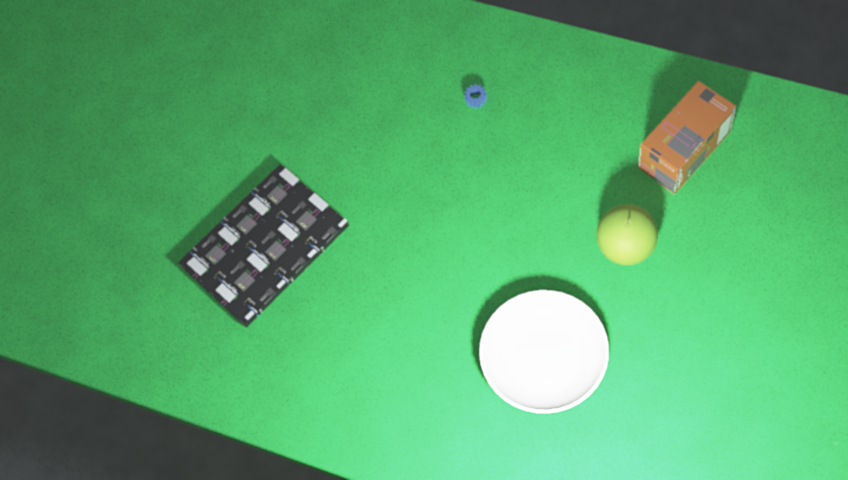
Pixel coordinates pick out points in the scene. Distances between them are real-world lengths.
direct distance the spot at pixel (43,363)–the spot at pixel (414,263): 0.53 m
Euclidean distance the spot at pixel (707,52) to the gear at (475,91): 1.02 m
the gear at (475,91) observed depth: 1.85 m
the book at (263,245) distance to camera: 1.78 m
the box at (686,137) distance to camera: 1.71 m
camera depth of the bowl at (544,351): 1.69 m
